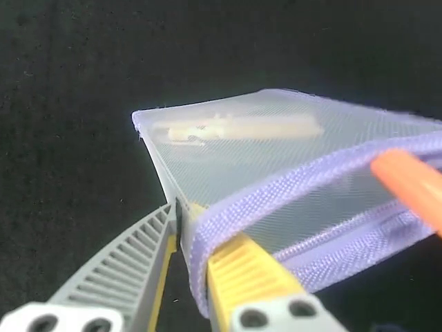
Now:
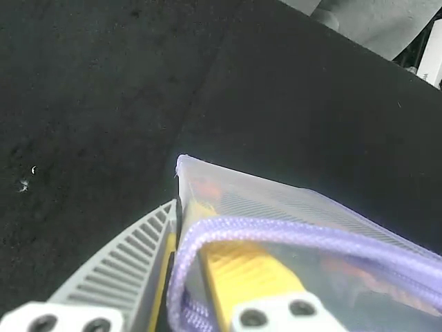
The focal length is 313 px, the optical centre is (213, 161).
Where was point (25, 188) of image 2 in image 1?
out of view
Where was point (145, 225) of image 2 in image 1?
on the gripper
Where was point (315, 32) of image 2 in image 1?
out of view
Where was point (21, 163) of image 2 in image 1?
out of view
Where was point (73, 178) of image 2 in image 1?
out of view
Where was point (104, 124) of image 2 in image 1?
out of view
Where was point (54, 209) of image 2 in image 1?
out of view
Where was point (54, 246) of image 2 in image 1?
out of view
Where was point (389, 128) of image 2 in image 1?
out of view
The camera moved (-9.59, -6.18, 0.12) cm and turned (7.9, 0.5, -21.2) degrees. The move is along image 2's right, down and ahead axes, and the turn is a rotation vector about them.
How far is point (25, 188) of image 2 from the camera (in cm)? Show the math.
Same point in image 1: out of view, so can't triangulate
Depth ~ 25.7 cm
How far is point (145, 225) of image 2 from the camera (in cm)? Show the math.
Same point in image 1: it moves with the camera, so can't triangulate
Depth ~ 11.6 cm
